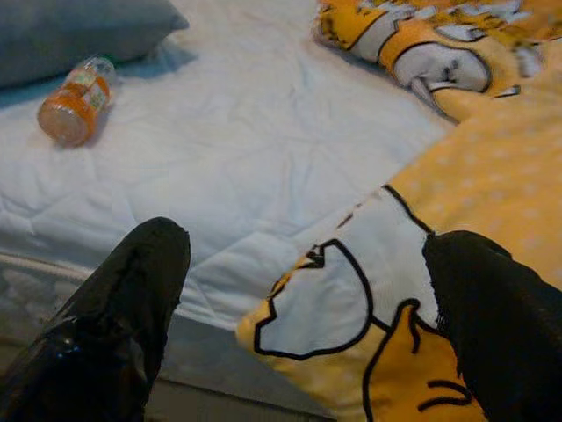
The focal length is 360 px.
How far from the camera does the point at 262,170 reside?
39.1cm

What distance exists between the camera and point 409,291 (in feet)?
0.98

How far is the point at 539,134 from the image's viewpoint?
13.27 inches

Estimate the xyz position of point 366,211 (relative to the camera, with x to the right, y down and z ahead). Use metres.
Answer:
(0.079, 0.004, 0.322)

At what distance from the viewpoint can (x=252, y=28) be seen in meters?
0.74

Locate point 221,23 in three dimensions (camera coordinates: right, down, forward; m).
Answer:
(-0.123, -0.395, 0.772)

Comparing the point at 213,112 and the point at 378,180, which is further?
the point at 213,112

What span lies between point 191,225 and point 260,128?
16.1cm

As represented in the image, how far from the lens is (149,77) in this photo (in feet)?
1.85

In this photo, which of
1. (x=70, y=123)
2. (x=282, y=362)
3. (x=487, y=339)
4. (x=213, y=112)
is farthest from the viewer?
(x=213, y=112)

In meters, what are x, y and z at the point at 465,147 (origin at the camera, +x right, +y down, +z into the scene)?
(0.180, -0.057, 0.344)

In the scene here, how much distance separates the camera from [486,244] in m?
0.09

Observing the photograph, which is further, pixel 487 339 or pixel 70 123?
pixel 70 123

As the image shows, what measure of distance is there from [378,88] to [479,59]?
5.15 inches

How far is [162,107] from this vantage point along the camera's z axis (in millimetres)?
492

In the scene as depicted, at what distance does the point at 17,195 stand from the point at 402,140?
1.426 ft

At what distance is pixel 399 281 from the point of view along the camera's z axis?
0.30 meters

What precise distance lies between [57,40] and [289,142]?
13.87 inches

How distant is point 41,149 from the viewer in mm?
423

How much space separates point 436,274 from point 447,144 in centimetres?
29.2

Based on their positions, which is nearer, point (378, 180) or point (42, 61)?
point (378, 180)

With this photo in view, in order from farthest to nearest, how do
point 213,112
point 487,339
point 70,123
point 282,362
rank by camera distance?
point 213,112, point 70,123, point 282,362, point 487,339

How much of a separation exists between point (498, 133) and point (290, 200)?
21.2 cm
